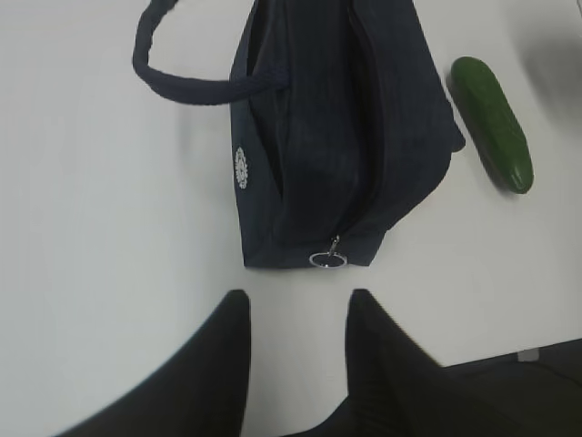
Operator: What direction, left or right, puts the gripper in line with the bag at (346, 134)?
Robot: right
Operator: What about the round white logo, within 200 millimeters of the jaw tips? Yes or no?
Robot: no
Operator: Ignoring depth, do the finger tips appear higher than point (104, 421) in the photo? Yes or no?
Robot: yes
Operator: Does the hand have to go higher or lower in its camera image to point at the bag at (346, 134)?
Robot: up
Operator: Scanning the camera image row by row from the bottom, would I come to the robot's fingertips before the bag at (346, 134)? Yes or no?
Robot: yes
